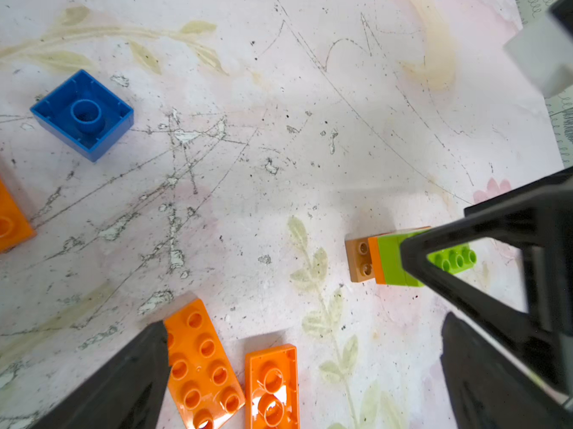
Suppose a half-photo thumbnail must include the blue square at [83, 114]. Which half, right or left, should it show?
left
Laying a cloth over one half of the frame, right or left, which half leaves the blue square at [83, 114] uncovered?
right
